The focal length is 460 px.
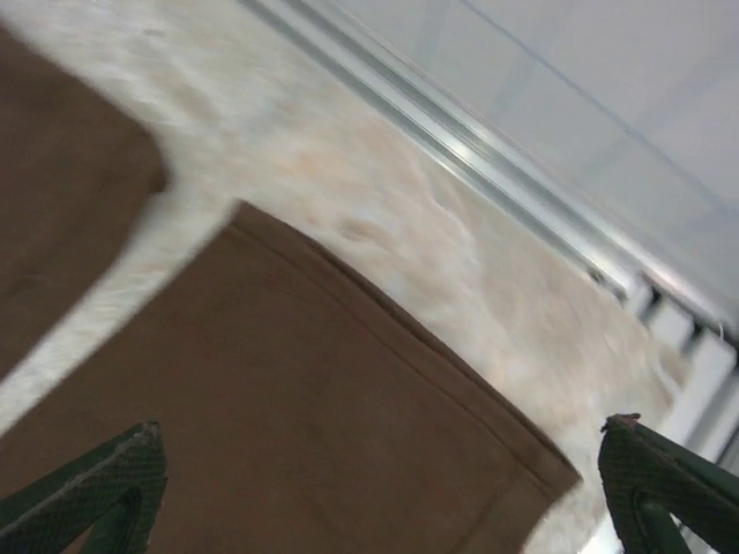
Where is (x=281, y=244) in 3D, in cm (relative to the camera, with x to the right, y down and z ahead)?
(-4.9, -1.8, 23.7)

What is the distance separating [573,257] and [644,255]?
0.151 feet

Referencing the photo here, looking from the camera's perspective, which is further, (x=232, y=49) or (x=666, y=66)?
(x=232, y=49)

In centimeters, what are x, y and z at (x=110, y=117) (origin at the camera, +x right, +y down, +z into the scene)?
(-14.5, -8.8, 24.6)

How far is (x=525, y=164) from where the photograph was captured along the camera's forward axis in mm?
294

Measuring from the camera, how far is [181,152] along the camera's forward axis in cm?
24.5

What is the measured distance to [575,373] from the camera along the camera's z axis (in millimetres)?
233

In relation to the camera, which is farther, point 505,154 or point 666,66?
point 505,154

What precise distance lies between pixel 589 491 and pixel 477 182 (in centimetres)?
17.7

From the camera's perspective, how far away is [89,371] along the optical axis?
217 mm

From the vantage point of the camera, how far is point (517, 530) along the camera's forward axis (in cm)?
21.1

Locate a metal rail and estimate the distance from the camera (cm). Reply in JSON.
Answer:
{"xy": [498, 150], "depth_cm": 29.3}

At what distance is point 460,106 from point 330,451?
23.0 cm

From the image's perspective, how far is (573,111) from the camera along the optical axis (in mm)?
261

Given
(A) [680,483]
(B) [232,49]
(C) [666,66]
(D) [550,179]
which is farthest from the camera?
(D) [550,179]

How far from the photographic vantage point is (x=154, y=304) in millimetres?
226

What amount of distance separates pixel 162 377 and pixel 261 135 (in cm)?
13.7

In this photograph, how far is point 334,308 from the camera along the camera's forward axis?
231 mm
